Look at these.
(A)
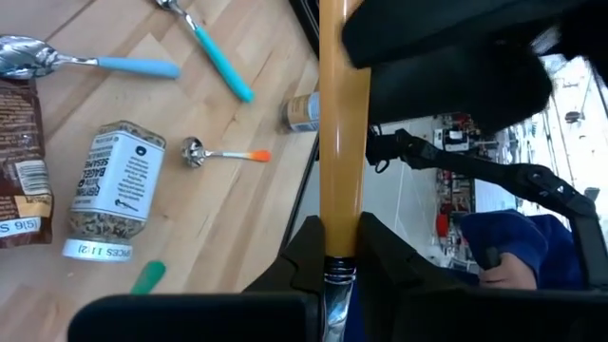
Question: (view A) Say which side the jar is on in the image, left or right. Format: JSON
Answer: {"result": "left"}

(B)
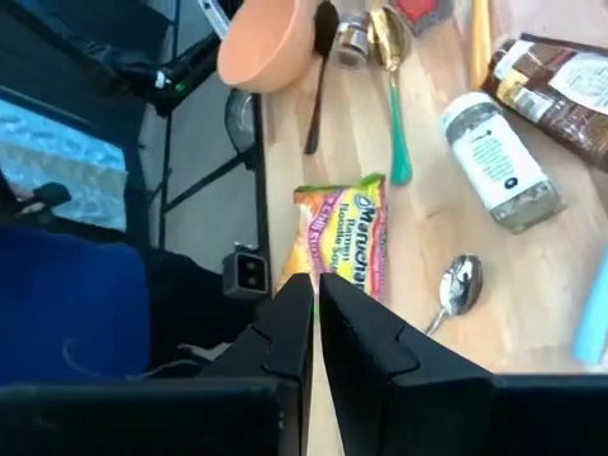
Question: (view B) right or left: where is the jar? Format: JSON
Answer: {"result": "right"}

